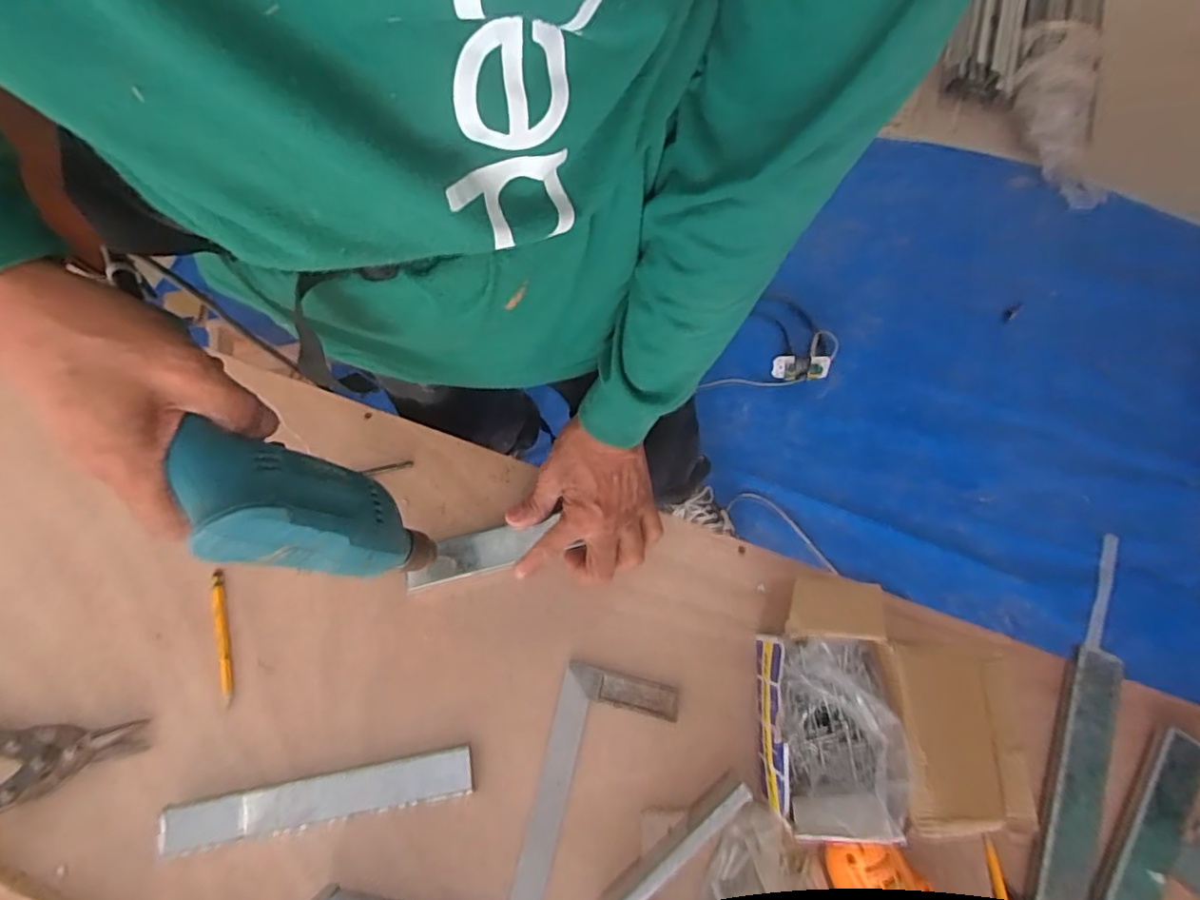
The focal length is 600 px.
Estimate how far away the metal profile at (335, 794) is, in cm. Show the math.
Edge pixels: (158, 834), (471, 768)
Physical span across the line of sight ≈ 27.0 cm
Span in the image = √((471 - 158)² + (834 - 768)²) = 320 px
Depth = focal length · physical span / span in the image = 600 · 27.0 / 320 = 50.6 cm
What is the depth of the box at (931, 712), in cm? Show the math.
Edge pixels: (810, 574), (1023, 833)
Physical span across the line of sight ≈ 25.9 cm
Span in the image = √((1023 - 810)² + (833 - 574)²) = 335 px
Depth = focal length · physical span / span in the image = 600 · 25.9 / 335 = 46.4 cm
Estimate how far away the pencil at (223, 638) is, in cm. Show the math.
Edge pixels: (215, 569), (228, 705)
Physical span across the line of sight ≈ 12.5 cm
Span in the image = √((228 - 215)² + (705 - 569)²) = 137 px
Depth = focal length · physical span / span in the image = 600 · 12.5 / 137 = 54.7 cm
